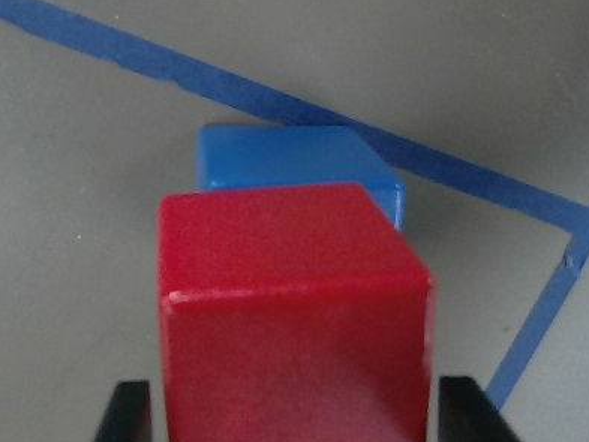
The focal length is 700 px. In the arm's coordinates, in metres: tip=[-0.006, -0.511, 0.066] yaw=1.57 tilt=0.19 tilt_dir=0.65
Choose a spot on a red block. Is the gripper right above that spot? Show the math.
Red block: pixel (295, 295)
Where the gripper would land: (292, 411)
Gap right in the image ≈ -0.004 m
Gap up in the image ≈ 0.041 m
Image right, in the arm's axes = (cos(yaw), sin(yaw)) = (cos(1.57), sin(1.57)) = (0.001, 1.000)
Image up, in the arm's axes = (-sin(yaw), cos(yaw)) = (-1.000, 0.001)
Move = gap right × image right + gap up × image up = -0.004 × (0.001, 1.000) + 0.041 × (-1.000, 0.001) = (-0.041, -0.004) m
New position = tip + move = (-0.006, -0.511) + (-0.041, -0.004) = (-0.047, -0.515) m
Distance to move = √((-0.041)² + (-0.004)²) = 0.041 m
Lined up (within 0.02 m)? 0.041 ≥ 0.02, so no
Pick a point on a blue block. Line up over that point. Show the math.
Blue block: pixel (240, 156)
Where the gripper would land: (292, 411)
Gap right in the image ≈ -0.006 m
Gap up in the image ≈ 0.050 m
Image right, in the arm's axes = (cos(yaw), sin(yaw)) = (cos(1.57), sin(1.57)) = (0.001, 1.000)
Image up, in the arm's axes = (-sin(yaw), cos(yaw)) = (-1.000, 0.001)
Move = gap right × image right + gap up × image up = -0.006 × (0.001, 1.000) + 0.050 × (-1.000, 0.001) = (-0.050, -0.006) m
New position = tip + move = (-0.006, -0.511) + (-0.050, -0.006) = (-0.056, -0.517) m
Distance to move = √((-0.050)² + (-0.006)²) = 0.050 m
Lined up before moving (within 0.02 m)? 0.050 ≥ 0.02, so no
